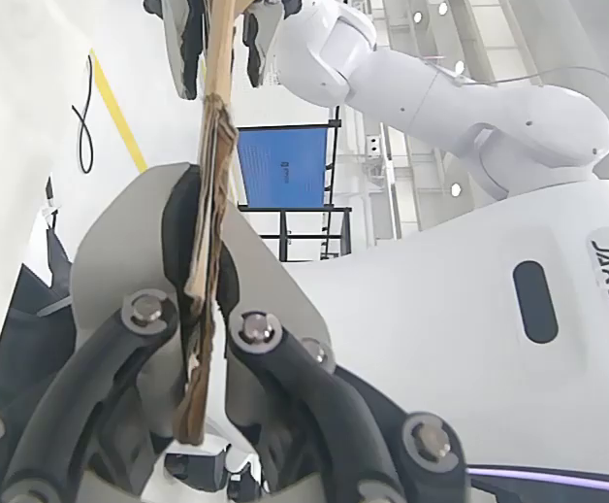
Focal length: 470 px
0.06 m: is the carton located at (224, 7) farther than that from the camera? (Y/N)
Y
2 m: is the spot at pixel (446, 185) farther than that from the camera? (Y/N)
Y
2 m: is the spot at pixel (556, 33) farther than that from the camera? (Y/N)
Y
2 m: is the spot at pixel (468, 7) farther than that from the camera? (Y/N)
Y
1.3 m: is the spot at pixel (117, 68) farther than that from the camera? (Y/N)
Y
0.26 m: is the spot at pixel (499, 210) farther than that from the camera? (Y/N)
Y
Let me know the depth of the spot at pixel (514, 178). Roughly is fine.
0.6 m
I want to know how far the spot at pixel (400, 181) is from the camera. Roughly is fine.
5.7 m
